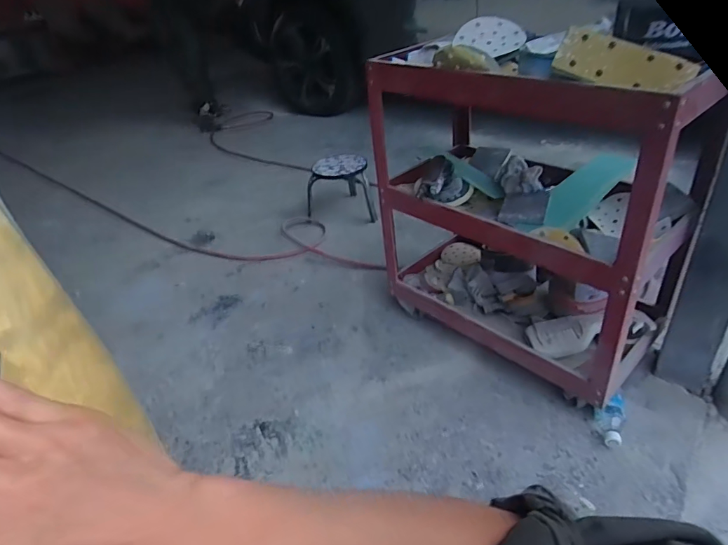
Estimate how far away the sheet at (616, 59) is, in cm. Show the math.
Edge pixels: (559, 46), (684, 86)
Real span ≈ 20.4 cm
Apparent span = √((684 − 559)² + (86 − 46)²) = 131 px
Focal length ≈ 470 px
Depth = focal length × real span ÷ apparent span = 470 × 20.4 ÷ 131 = 73.2 cm
